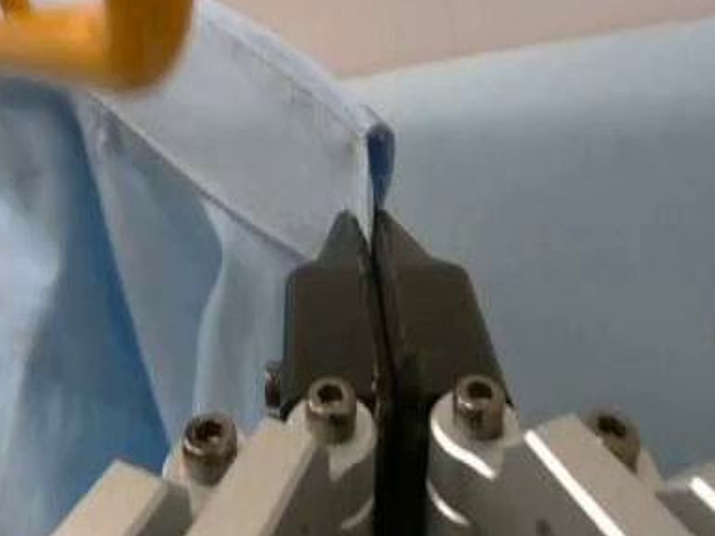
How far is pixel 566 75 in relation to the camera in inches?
22.06

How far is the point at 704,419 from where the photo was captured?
1.833 ft

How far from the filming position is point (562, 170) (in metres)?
0.567

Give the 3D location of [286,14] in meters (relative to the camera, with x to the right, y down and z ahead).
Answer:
(-0.086, -0.228, 0.721)

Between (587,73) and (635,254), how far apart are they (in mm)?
126

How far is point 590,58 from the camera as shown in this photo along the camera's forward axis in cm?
55.1

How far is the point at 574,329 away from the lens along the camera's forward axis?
60.7 centimetres

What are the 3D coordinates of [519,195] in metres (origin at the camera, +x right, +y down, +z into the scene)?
(0.155, -0.053, 0.600)

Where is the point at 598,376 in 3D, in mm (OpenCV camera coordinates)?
(230, 78, 606)

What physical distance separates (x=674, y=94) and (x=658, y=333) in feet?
0.517

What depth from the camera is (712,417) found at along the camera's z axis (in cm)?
55.5

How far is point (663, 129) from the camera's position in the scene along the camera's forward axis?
1.673 feet

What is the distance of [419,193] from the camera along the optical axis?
67.5 cm

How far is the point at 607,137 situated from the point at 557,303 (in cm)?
13.3

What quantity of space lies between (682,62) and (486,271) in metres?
0.228

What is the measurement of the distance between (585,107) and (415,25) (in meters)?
0.184

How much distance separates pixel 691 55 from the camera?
50.3cm

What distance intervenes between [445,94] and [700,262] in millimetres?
256
